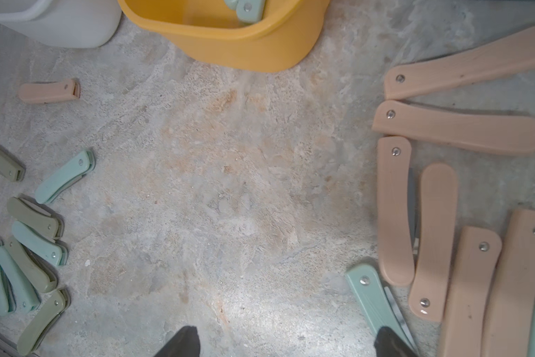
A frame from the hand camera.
Where does the yellow storage box at (181, 8) sit, left or right, with respect to the gripper? Answer: Left.
Along the direction of approach, how far does the yellow storage box at (181, 8) lie ahead of the tips (inches)? Answer: 8.9 inches.
